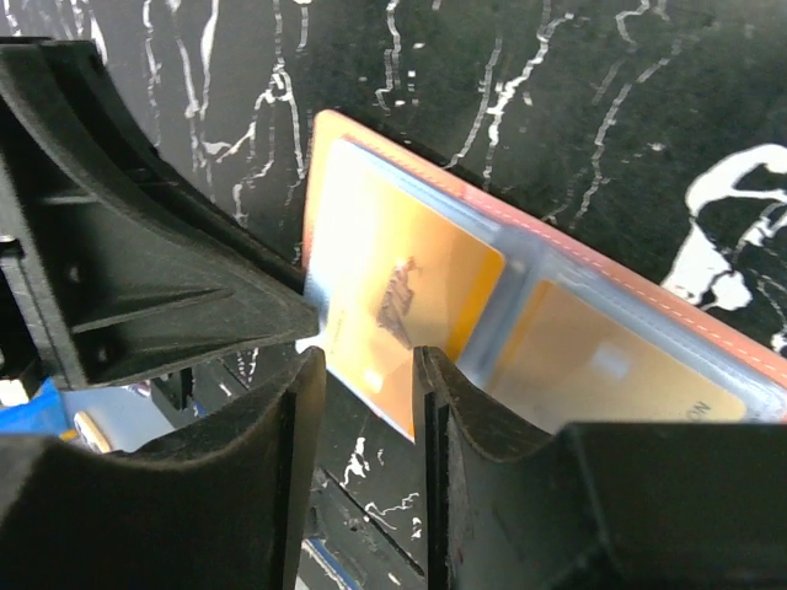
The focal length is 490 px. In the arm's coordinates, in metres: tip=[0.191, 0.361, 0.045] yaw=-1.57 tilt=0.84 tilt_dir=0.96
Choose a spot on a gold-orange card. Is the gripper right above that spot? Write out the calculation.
Gold-orange card: pixel (394, 296)
Where the gripper would land: (405, 333)
Offset right in the picture: about -0.005 m
Offset up in the picture: about 0.012 m
Picture right, in the arm's axes = (cos(yaw), sin(yaw)) = (cos(-1.57), sin(-1.57)) = (0.001, -1.000)
Picture up, in the arm's axes = (-sin(yaw), cos(yaw)) = (1.000, 0.001)
Move = offset right * picture right + offset up * picture up = -0.005 * (0.001, -1.000) + 0.012 * (1.000, 0.001) = (0.012, 0.005) m
Target = tip + move = (0.191, 0.361) + (0.012, 0.005) = (0.203, 0.366) m
Distance to move = sqrt(0.012^2 + 0.005^2) = 0.013 m
Lined up (within 0.02 m)? 0.013 < 0.02, so yes
